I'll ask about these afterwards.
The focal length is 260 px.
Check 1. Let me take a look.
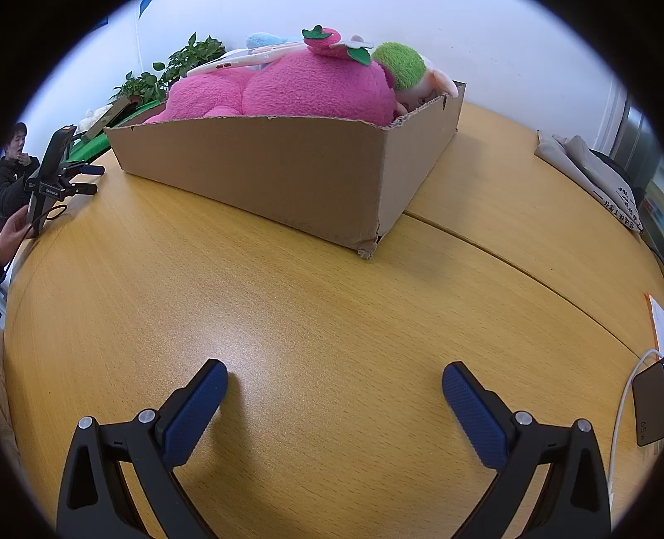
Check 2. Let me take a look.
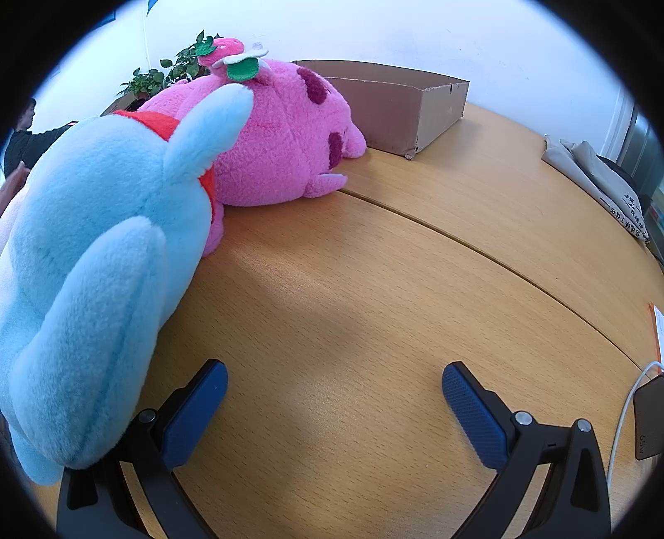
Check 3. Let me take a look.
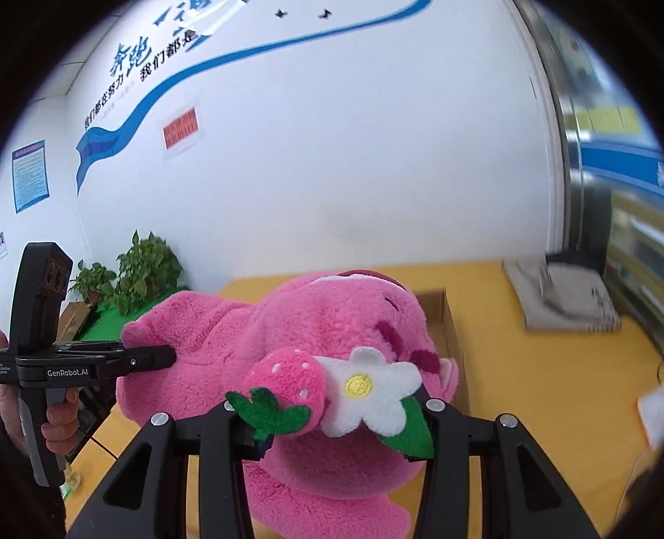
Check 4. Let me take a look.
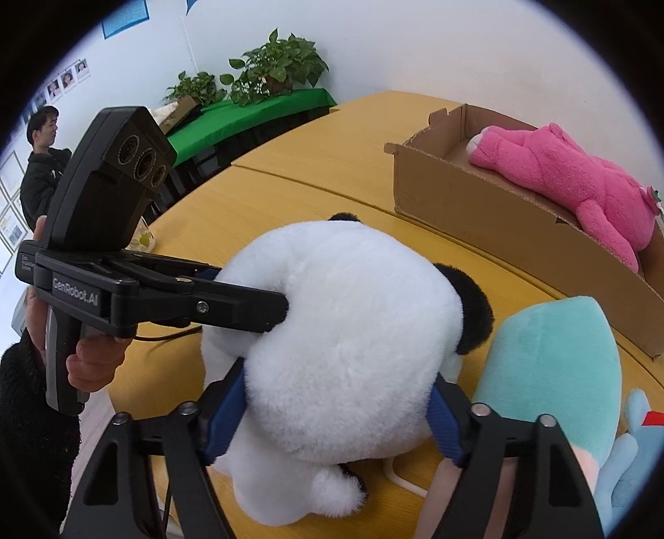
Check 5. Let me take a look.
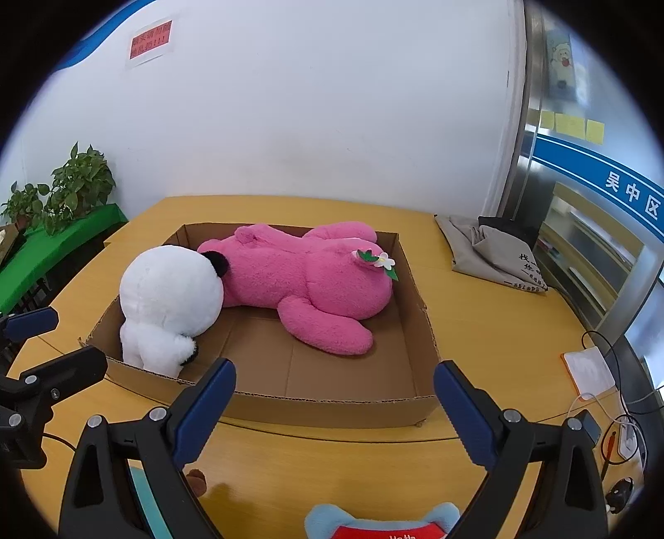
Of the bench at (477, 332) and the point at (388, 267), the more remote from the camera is the bench at (477, 332).
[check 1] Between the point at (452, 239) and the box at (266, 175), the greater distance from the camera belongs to the point at (452, 239).
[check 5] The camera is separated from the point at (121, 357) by 278 mm.
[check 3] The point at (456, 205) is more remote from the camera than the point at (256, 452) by 674 mm.
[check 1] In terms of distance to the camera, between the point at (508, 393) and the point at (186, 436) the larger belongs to the point at (508, 393).
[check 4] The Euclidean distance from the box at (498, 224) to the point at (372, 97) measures 802 mm.
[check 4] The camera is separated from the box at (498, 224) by 208 mm.
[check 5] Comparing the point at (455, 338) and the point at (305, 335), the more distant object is the point at (455, 338).
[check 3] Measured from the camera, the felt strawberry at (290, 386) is 75 mm away.
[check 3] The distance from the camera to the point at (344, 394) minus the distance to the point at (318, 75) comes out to -557 mm.
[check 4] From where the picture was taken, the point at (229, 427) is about 79 mm away.
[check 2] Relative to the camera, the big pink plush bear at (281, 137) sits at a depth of 136 mm.
